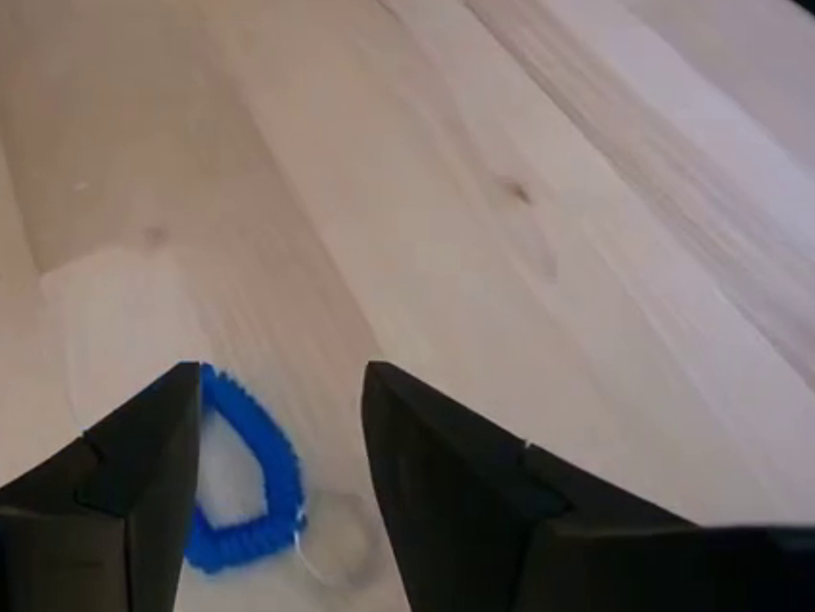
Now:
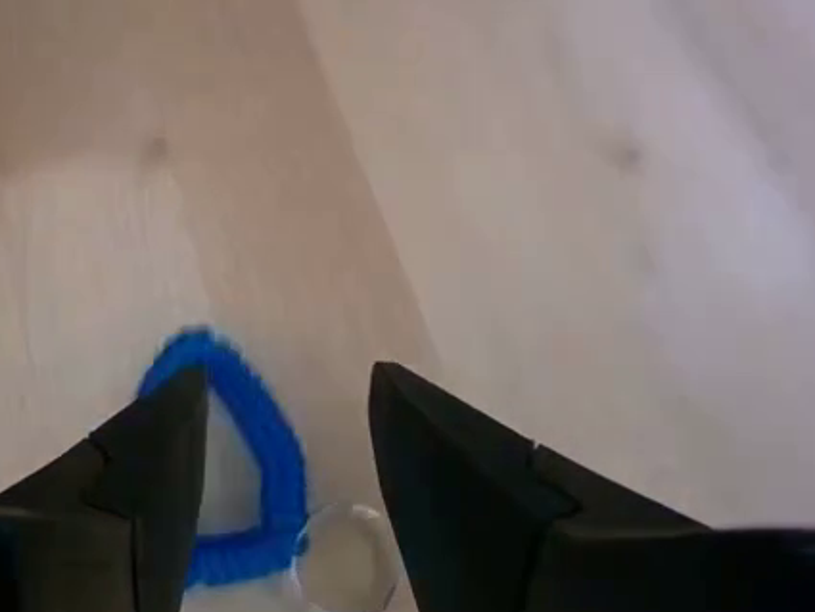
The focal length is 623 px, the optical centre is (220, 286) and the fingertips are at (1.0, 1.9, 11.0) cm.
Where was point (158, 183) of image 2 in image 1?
[161, 263]
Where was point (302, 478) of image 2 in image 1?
[296, 470]
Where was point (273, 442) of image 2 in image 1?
[269, 444]
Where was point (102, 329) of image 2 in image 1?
[128, 379]
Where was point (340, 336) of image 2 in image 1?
[317, 361]
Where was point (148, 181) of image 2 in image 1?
[153, 262]
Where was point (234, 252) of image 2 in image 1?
[226, 307]
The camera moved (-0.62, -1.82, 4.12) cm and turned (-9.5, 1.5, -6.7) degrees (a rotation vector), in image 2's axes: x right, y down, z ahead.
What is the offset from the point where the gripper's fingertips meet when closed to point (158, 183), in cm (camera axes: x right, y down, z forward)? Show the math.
Same point in image 1: (161, 263)
Lens distortion: small
With the camera's turn undone = (161, 263) rotated by (9.5, -1.5, 6.7) degrees = (152, 150)
Shift in y = 150 - 183 = -33 px
Pixels from centre = 150 - 286 = -136 px
Depth = (focal length × move down - pixels from centre × move ahead) / shift = (623 × (-1.82) - (-136) × 4.12) / (-33) = (-1133.86 - (-560.32)) / (-33) = -573.54 / (-33) = 17.4 cm
Right of the camera = (x - centre x) × depth / focal length = (158 - 220) × 17.4 / 623 = -1.7 cm
Down from the camera = (y - centre y) × depth / focal length = (183 - 286) × 17.4 / 623 = -2.9 cm
From the fingertips = (right, down, depth) - fingertips = (-1.7, -2.9, 17.4) - (1.0, 1.9, 11.0) = (-2.7, -4.8, 6.4) cm
Is that point where the fingertips would close? no
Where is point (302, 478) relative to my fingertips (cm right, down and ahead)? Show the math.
Same point in image 1: (296, 470)
Lens distortion: small
With the camera's turn undone = (296, 470) rotated by (9.5, -1.5, 6.7) degrees = (262, 368)
Shift in y = 368 - 478 = -110 px
Pixels from centre = 368 - 286 = 82 px
Depth = (focal length × move down - pixels from centre × move ahead) / shift = (623 × (-1.82) - 82 × 4.12) / (-110) = (-1133.86 - 337.84) / (-110) = -1471.7 / (-110) = 13.4 cm
Right of the camera = (x - centre x) × depth / focal length = (302 - 220) × 13.4 / 623 = 1.8 cm
Down from the camera = (y - centre y) × depth / focal length = (478 - 286) × 13.4 / 623 = 4.1 cm
From the fingertips = (right, down, depth) - fingertips = (1.8, 4.1, 13.4) - (1.0, 1.9, 11.0) = (0.8, 2.2, 2.4) cm
Is that point where the fingertips would close? no
